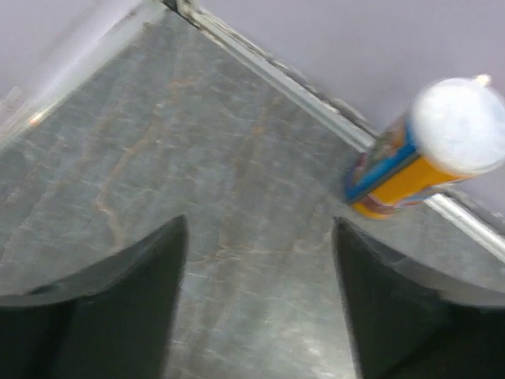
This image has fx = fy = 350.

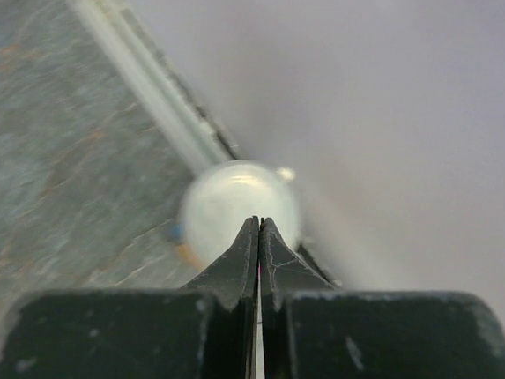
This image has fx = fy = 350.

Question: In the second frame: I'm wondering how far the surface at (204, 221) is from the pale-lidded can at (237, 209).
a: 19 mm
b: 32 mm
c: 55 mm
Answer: a

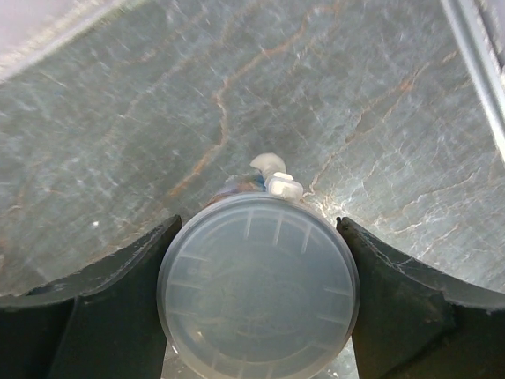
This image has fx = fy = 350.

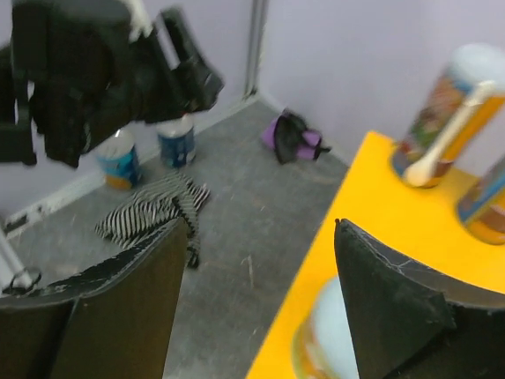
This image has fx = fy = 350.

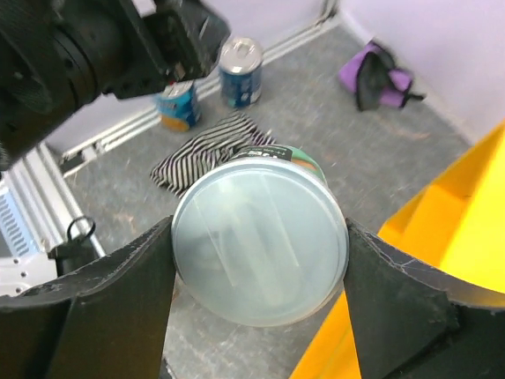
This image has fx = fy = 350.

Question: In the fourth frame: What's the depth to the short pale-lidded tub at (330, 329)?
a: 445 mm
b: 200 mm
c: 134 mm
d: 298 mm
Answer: b

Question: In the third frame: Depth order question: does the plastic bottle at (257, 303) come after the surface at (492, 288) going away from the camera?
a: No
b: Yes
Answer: a

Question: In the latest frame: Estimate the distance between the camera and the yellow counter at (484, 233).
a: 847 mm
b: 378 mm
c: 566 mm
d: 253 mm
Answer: d

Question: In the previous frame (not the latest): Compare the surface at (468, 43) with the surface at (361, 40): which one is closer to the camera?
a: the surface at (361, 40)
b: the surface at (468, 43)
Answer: b

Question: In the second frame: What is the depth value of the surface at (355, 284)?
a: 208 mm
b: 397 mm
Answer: b

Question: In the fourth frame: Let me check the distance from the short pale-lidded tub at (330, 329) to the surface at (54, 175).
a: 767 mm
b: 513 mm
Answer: a

